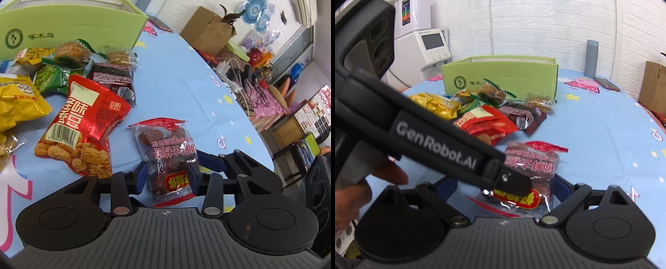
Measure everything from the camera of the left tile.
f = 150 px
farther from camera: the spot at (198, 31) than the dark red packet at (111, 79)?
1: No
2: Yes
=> 2
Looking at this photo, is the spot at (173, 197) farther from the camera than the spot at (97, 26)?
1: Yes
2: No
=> 2
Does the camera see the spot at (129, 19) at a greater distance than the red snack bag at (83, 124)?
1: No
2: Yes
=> 2
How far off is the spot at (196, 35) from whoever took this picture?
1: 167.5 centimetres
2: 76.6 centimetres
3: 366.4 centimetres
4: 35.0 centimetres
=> 2
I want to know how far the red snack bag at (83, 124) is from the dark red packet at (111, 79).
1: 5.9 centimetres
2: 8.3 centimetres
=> 2
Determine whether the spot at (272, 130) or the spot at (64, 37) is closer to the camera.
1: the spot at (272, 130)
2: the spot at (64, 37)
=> 2
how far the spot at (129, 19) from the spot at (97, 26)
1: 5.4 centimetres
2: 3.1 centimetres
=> 1
